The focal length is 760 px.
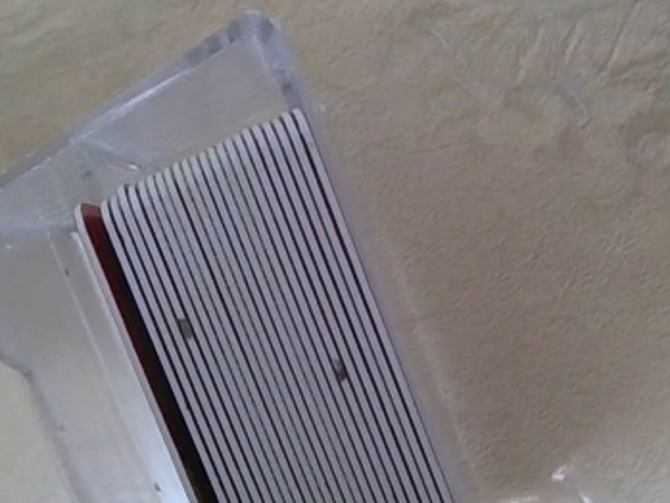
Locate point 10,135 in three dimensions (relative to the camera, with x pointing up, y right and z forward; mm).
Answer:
(26, -73, 173)

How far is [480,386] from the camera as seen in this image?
0.14 metres

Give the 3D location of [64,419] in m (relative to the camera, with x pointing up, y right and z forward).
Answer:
(-0.040, -0.065, 0.180)

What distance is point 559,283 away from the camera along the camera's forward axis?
0.14m

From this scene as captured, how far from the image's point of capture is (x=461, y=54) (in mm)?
135

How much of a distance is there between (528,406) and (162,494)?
0.290 feet

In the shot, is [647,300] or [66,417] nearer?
[647,300]

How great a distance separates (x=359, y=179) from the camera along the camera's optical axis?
0.14 meters

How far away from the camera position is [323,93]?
0.14 metres

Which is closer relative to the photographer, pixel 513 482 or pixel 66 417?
pixel 513 482

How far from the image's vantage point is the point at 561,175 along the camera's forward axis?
0.13 metres

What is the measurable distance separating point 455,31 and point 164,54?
59 mm

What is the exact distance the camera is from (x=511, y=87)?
5.24 inches

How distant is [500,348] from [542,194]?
3.0 cm

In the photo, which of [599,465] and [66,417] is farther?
[66,417]

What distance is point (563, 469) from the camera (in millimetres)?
140

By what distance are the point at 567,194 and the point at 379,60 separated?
4.2cm

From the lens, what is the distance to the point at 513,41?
132 mm

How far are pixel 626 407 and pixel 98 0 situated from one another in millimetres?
131

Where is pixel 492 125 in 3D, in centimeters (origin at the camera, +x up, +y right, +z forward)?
(2.2, 2.8, 13.5)
